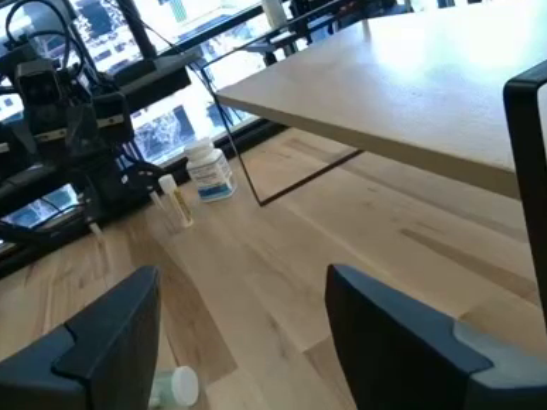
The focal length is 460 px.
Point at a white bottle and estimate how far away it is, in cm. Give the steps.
Position in the image: (208, 168)
Endpoints: (197, 142), (221, 198)
Apparent size = √((221 − 197)² + (198 − 142)²) = 61 px
True size ≈ 8.3 cm
Distance = focal length × true size / apparent size = 460 × 8.3 / 61 = 62.6 cm
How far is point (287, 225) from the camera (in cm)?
49.1
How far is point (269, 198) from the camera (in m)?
0.568
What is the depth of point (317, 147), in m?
0.648
